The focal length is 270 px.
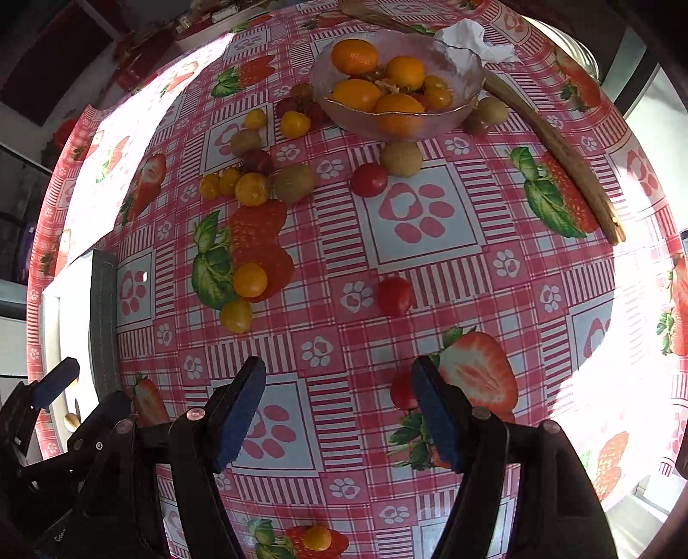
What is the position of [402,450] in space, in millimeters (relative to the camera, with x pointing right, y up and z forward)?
(39, -94, 136)

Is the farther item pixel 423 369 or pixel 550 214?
pixel 550 214

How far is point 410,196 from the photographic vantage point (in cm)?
16.0

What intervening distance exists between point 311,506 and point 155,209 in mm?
287

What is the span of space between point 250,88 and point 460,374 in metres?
0.324

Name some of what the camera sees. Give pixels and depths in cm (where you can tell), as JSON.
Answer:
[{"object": "long wooden utensil", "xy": [559, 150]}, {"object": "red tomato", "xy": [394, 296], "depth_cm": 13.8}, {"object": "glass bowl", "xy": [466, 69]}, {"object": "yellow fruit", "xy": [317, 537]}]

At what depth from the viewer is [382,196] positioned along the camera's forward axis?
0.163m

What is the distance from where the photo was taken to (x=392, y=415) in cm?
14.1

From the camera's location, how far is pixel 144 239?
202 mm

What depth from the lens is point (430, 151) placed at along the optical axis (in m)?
0.162

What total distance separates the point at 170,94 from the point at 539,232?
1.581 feet

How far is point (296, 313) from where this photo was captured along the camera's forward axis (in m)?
0.161

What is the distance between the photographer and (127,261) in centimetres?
20.1

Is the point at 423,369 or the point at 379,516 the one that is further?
the point at 379,516

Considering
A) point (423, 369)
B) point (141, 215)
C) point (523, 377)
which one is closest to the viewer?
point (423, 369)

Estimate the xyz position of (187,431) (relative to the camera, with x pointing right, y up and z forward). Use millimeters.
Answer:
(-45, -41, 62)

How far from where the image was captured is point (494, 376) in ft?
0.434

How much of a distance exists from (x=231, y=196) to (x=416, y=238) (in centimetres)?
14.2
